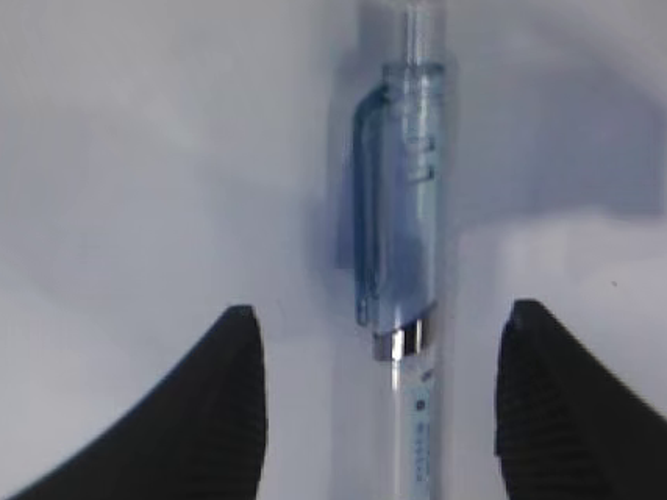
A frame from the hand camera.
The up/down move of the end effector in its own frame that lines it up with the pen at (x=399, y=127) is 2.5 cm up.
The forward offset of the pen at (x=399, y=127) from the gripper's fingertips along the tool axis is 2.1 cm.
